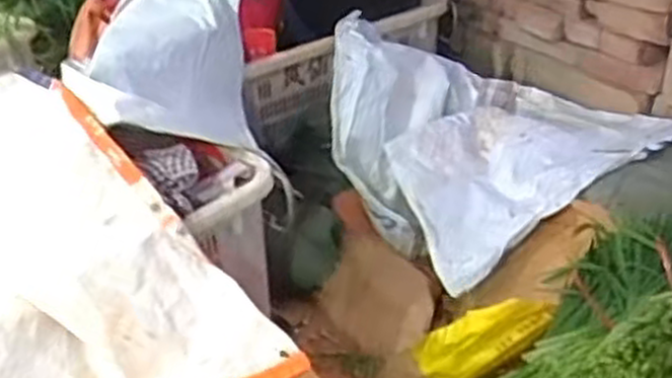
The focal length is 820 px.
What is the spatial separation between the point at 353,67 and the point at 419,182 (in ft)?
0.990

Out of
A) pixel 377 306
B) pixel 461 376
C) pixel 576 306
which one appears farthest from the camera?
pixel 377 306

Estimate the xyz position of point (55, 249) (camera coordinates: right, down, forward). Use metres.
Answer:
(-0.356, 0.079, 1.095)

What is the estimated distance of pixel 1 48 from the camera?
1801mm

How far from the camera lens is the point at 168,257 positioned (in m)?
1.106

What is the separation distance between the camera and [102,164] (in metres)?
1.167

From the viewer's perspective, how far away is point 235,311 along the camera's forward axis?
1.078 metres

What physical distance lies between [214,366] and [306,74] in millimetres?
874

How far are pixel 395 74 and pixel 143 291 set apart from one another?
78.9cm

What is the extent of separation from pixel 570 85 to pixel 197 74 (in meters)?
0.841

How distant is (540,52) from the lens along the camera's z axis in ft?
6.178

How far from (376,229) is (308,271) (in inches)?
6.16

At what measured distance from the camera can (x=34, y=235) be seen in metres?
1.170

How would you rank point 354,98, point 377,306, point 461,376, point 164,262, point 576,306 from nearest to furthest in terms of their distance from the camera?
point 576,306
point 164,262
point 461,376
point 377,306
point 354,98

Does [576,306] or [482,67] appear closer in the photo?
[576,306]

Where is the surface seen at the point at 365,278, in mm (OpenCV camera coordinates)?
(54, 160, 1465)

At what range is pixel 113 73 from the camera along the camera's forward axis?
4.713 feet

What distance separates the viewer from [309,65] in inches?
68.83

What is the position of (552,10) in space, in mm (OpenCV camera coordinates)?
(494, -407, 1831)

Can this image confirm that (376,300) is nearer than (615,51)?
Yes

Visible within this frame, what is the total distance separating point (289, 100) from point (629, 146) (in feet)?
2.329

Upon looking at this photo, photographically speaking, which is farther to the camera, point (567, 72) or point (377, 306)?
point (567, 72)

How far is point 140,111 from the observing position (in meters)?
1.250
